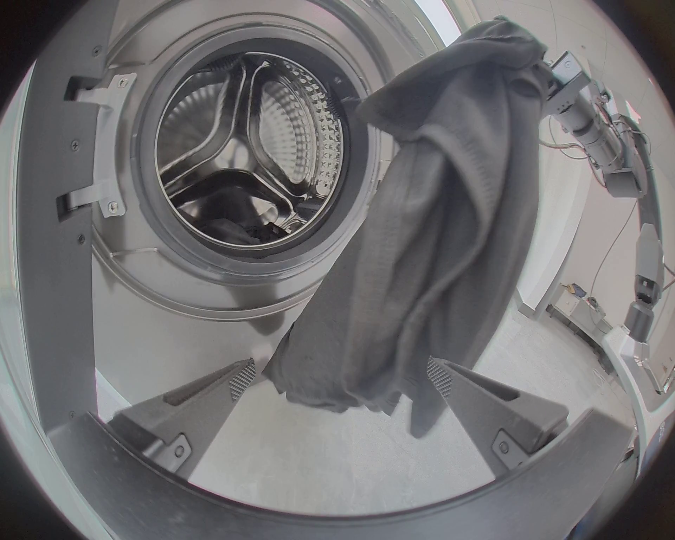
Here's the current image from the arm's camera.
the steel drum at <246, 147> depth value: 13.9 inches
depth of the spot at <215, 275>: 7.8 inches
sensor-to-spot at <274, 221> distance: 20.4 inches
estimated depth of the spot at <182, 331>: 7.2 inches
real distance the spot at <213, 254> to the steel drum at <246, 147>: 12.7 inches
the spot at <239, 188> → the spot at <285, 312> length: 13.2 inches
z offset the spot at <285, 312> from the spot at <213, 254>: 4.5 inches
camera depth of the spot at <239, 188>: 16.0 inches
